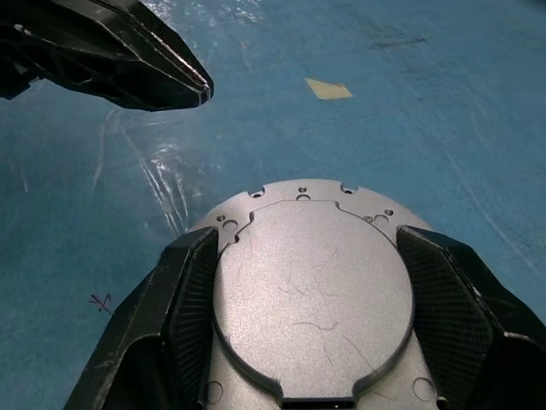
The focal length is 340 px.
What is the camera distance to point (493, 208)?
0.17 meters

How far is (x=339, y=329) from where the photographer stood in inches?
3.08

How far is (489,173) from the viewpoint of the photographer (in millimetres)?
187

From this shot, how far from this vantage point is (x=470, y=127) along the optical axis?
213mm

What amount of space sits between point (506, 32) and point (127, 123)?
0.34 metres

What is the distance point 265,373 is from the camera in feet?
0.23

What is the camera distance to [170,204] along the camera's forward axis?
0.17 m

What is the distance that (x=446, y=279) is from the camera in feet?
0.24

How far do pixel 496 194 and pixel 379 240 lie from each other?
12.2 cm

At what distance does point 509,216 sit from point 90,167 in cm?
22.1

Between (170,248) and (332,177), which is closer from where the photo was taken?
(170,248)

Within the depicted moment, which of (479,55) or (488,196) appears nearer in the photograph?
(488,196)

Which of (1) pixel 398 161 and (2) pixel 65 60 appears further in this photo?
(1) pixel 398 161

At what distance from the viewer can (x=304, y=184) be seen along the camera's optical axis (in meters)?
0.12

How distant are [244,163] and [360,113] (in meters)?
0.09

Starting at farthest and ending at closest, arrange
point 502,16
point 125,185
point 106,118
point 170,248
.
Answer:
point 502,16 → point 106,118 → point 125,185 → point 170,248

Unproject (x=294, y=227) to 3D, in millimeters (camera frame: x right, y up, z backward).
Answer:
(8, -6, -100)

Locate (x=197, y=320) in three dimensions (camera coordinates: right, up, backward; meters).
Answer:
(-0.016, -0.026, -0.076)

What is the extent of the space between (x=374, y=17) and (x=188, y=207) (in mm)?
276

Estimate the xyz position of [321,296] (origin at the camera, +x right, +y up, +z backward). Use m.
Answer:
(0.013, -0.022, -0.084)

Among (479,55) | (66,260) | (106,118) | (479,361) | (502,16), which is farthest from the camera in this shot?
(502,16)

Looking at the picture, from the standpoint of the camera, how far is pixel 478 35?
29.9cm

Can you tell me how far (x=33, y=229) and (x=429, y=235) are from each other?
0.17 m
